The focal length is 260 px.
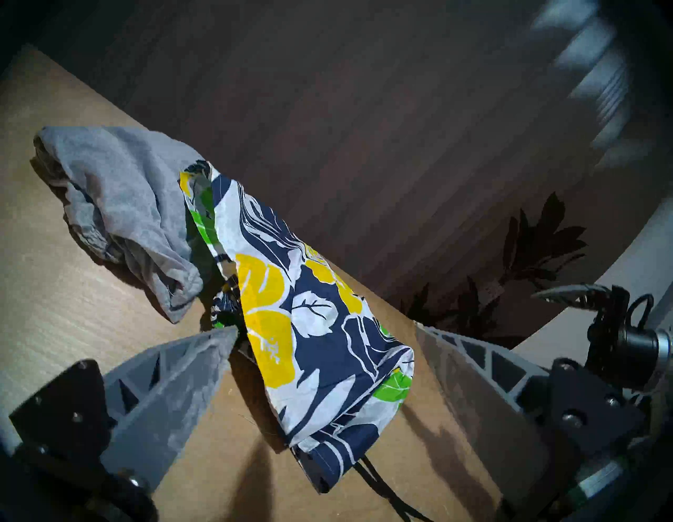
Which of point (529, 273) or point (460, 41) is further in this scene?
point (529, 273)

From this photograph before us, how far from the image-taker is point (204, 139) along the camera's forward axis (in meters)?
0.82

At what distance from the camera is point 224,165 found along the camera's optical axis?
88.4cm

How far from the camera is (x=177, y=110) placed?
29.57 inches

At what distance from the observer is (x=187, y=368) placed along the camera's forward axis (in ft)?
0.25

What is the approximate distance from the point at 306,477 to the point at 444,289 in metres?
1.49

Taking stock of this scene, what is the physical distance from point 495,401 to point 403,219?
1147 millimetres

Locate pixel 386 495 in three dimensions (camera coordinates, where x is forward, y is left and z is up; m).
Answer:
(0.222, -0.055, -0.240)

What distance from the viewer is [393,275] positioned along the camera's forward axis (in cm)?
134.0

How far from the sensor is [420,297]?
1342mm

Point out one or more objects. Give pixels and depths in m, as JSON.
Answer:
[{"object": "floral cloth", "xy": [320, 382], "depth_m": 0.220}]

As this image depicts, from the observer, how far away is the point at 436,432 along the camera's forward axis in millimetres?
395

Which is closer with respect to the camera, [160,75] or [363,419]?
[363,419]

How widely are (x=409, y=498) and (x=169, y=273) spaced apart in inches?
13.40

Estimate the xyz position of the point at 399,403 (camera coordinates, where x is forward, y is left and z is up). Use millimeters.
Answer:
(257, -72, -152)

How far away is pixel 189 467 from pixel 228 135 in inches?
36.58

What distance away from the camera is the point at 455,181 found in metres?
1.09
